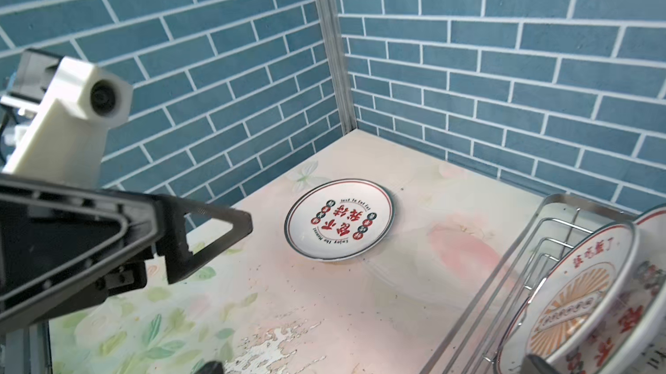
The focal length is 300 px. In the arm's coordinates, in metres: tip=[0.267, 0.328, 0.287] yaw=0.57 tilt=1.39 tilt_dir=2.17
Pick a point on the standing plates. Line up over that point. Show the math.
Standing plates: pixel (581, 292)
Going straight down, the gripper lands: below the image
Gap right in the image: about 0.160 m
Gap up in the image: about 0.107 m
Image right, in the arm's axes = (cos(yaw), sin(yaw)) = (cos(0.57), sin(0.57)) = (0.842, 0.540)
Image up, in the arm's axes = (-sin(yaw), cos(yaw)) = (-0.540, 0.842)
Move = gap right * image right + gap up * image up = 0.160 * (0.842, 0.540) + 0.107 * (-0.540, 0.842) = (0.077, 0.176) m
Goal = tip + move = (0.267, 0.328) + (0.077, 0.176) = (0.344, 0.504) m
Distance to move = sqrt(0.077^2 + 0.176^2) = 0.192 m
Lined up before moving (within 0.02 m)? 0.192 >= 0.02, so no
